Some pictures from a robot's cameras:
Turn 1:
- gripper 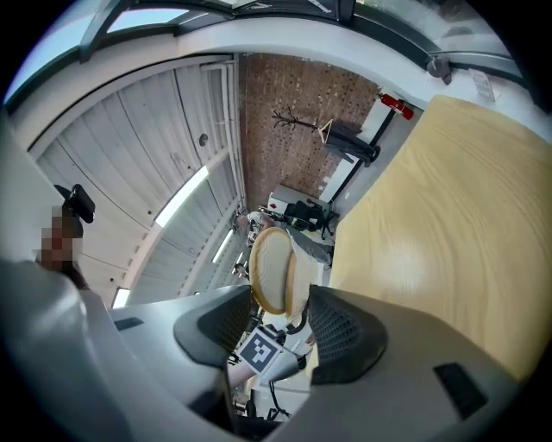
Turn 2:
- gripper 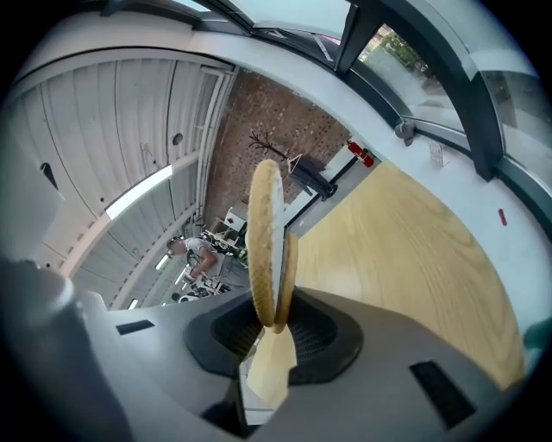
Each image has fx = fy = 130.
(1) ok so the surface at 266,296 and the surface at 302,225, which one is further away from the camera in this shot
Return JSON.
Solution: {"result": "surface at 302,225"}
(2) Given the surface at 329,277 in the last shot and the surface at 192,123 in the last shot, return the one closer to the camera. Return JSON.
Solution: {"result": "surface at 329,277 in the last shot"}
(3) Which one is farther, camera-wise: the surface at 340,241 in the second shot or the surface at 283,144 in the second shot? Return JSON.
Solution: {"result": "surface at 283,144 in the second shot"}
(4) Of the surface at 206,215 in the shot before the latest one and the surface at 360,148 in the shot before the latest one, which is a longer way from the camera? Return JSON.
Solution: {"result": "surface at 206,215 in the shot before the latest one"}
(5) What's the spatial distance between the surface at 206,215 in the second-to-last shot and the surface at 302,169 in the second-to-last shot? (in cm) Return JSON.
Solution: {"result_cm": 266}
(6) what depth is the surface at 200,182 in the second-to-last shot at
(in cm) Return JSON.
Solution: {"result_cm": 206}
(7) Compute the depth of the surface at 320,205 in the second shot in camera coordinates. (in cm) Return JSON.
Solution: {"result_cm": 247}
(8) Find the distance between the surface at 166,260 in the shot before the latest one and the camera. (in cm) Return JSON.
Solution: {"result_cm": 216}
